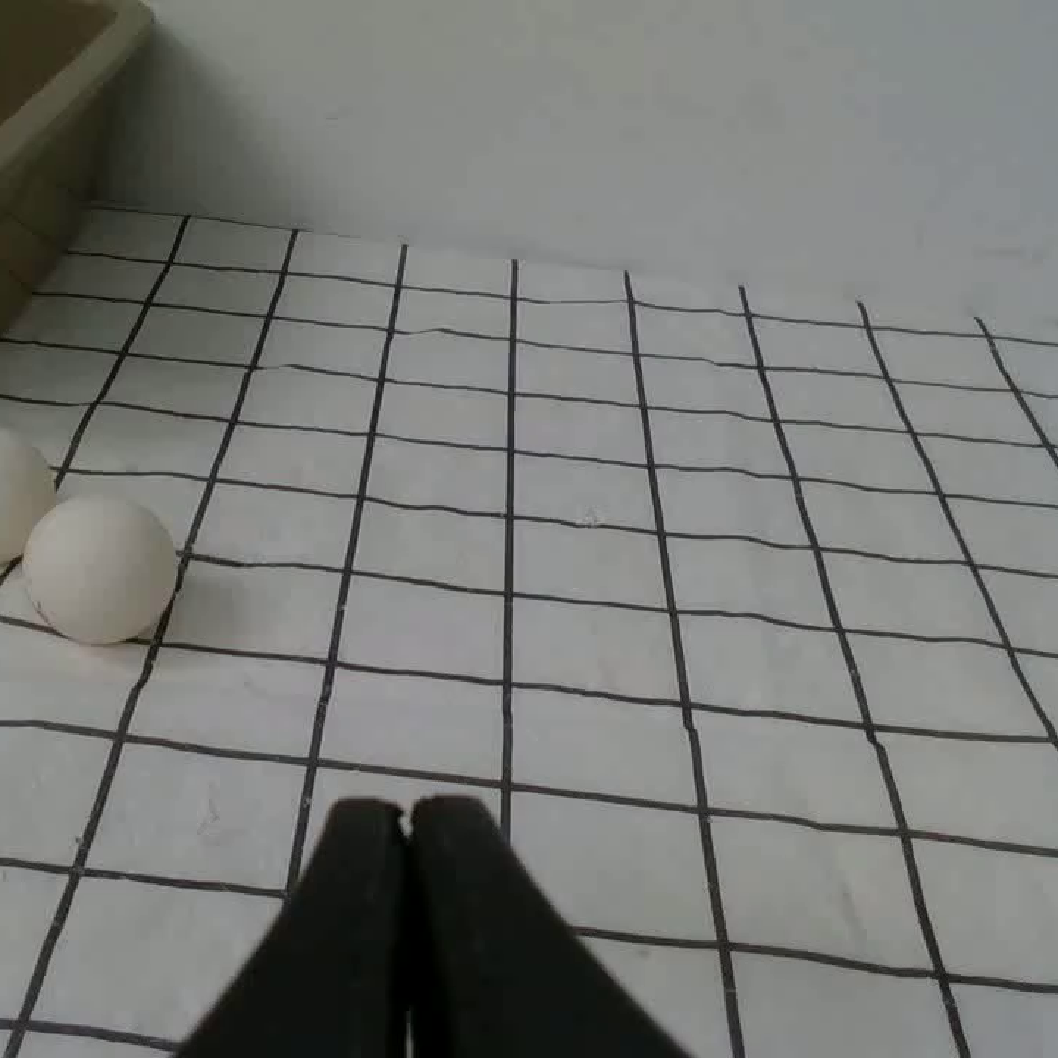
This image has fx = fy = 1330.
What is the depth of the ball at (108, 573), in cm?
34.4
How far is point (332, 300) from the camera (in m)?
0.539
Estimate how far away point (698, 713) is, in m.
0.353
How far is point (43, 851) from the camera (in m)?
0.300
